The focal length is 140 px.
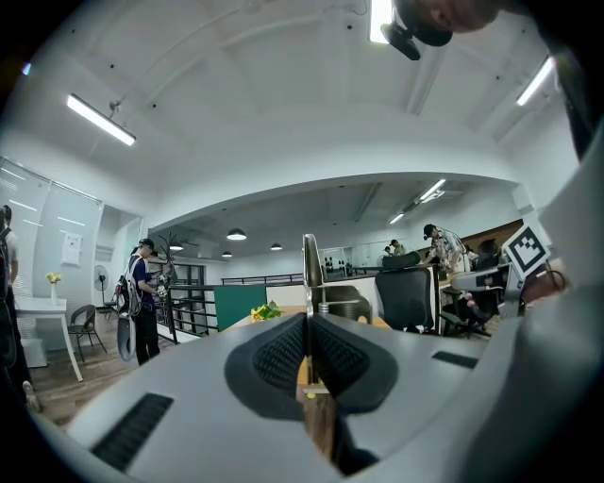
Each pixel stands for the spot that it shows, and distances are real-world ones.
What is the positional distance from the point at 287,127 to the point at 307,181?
3.728 ft

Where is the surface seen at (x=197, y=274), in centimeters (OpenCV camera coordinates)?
(-438.7, 139.6, 509.7)

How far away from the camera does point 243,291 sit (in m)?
1.448

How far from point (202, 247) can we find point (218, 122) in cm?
457.9

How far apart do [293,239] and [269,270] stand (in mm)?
1634

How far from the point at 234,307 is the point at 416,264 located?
75.44 inches

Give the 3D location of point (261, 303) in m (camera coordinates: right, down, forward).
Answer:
(-0.424, 0.647, 1.393)

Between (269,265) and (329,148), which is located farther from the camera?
(269,265)

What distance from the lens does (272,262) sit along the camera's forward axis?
571.9 cm

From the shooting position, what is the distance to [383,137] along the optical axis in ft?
5.178

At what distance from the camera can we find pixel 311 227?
5903 millimetres

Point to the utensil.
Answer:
(310, 269)

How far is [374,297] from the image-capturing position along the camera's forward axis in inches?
48.26

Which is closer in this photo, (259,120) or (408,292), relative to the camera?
(408,292)

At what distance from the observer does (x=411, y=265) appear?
1.104 metres

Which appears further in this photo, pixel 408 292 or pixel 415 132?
pixel 415 132

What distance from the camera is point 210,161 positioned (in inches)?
81.85

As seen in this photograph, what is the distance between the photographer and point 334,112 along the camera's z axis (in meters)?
1.779
